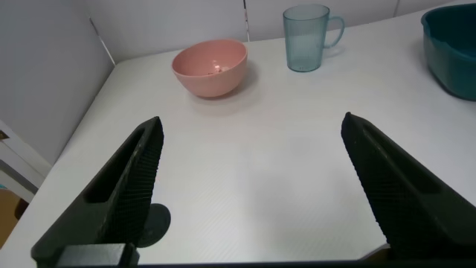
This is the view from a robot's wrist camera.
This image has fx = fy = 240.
1. How much is the width of the pink bowl?
Around 144 mm.
2. Between the pink bowl at 209,66 and the cup at 313,21, how far is it?
Around 226 mm.
3. Quick one: the pink bowl or the cup, which is farther out from the camera?
The pink bowl.
